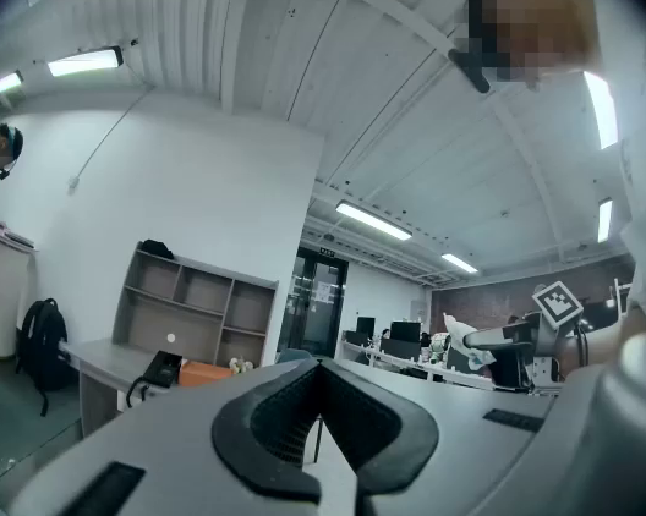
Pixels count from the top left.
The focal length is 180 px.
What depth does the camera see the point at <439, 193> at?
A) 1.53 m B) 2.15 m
B
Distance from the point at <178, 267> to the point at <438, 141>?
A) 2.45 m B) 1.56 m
A
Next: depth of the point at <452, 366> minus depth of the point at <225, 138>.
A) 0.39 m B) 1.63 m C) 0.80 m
A
